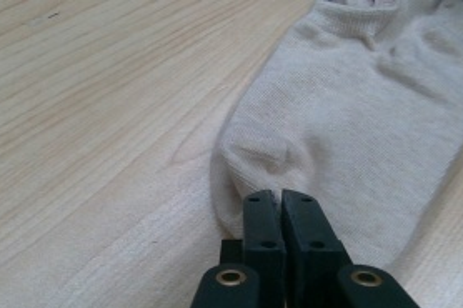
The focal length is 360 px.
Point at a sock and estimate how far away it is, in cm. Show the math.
Position in the image: (348, 127)
Endpoints: (263, 70), (445, 170)
Size in pixels = √((445 - 263)² + (170 - 70)²) = 208 px
Physical size ≈ 8.6 cm
Distance from the camera = focal length · physical size / size in pixels = 360 · 8.6 / 208 = 14.9 cm
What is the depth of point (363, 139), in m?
0.139
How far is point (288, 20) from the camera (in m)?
0.183
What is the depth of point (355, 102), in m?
0.153
